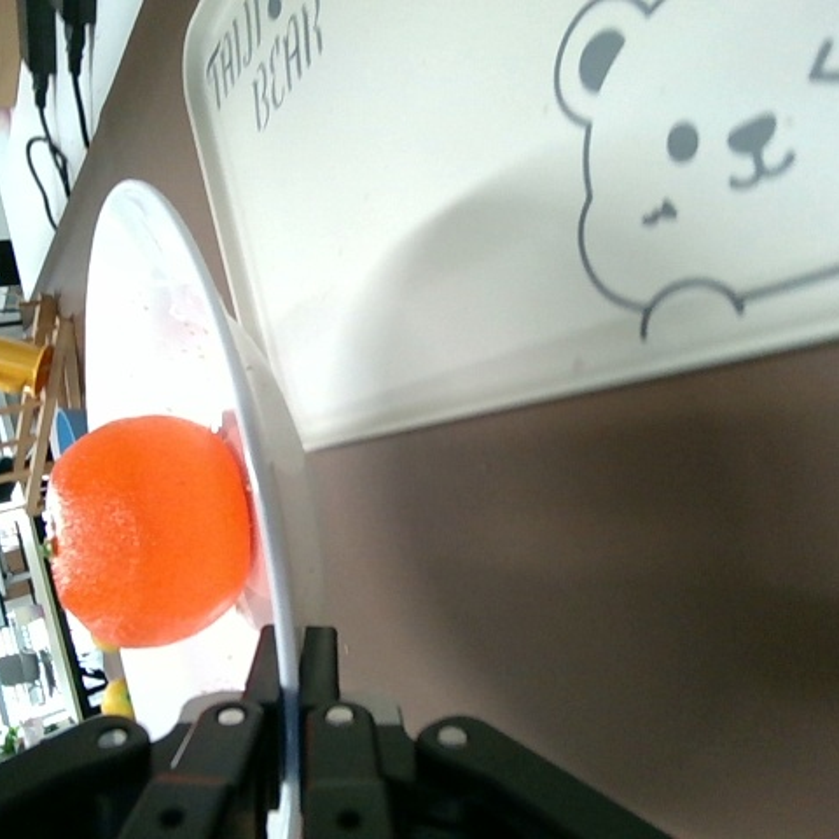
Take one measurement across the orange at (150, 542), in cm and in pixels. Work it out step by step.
Real size ≈ 6.4 cm
Opposite edges: (138, 419), (161, 643)
Apparent size = sqrt((161 - 138)^2 + (643 - 419)^2) = 225 px
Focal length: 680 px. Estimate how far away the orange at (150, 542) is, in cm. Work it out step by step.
Distance = focal length * real size / apparent size = 680 * 6.4 / 225 = 19.3 cm
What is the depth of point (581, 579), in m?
0.248
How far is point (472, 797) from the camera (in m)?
0.098
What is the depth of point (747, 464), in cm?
18.8
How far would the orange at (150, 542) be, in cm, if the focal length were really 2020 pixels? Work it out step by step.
Distance = focal length * real size / apparent size = 2020 * 6.4 / 225 = 57.5 cm
